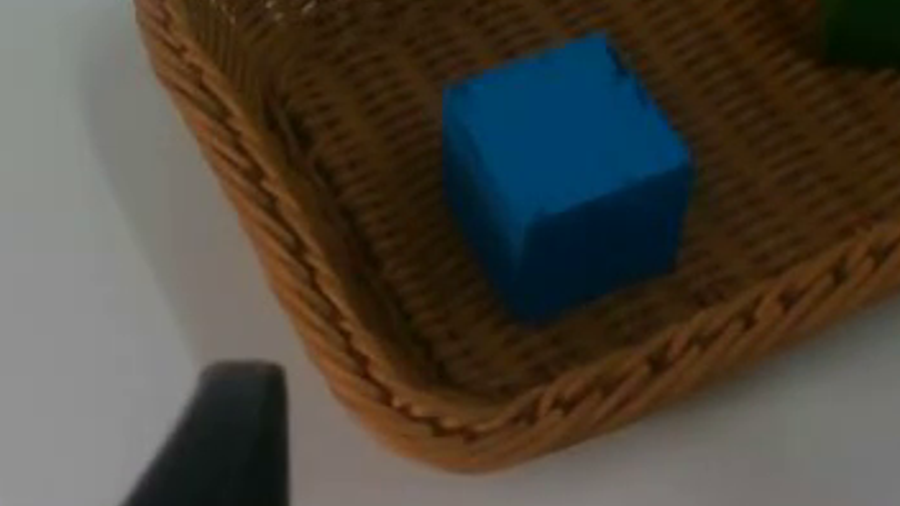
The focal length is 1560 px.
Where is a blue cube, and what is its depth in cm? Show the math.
Pixel: (566, 167)
Edge pixels: (520, 59), (614, 289)
Size in the image = sqrt((614 - 520)^2 + (289 - 59)^2) = 248 px
Physical size ≈ 6.8 cm
Depth = focal length * physical size / size in the image = 1560 * 6.8 / 248 = 42.8 cm
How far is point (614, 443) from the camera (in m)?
0.415
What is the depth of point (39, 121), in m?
0.493
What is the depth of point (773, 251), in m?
0.440
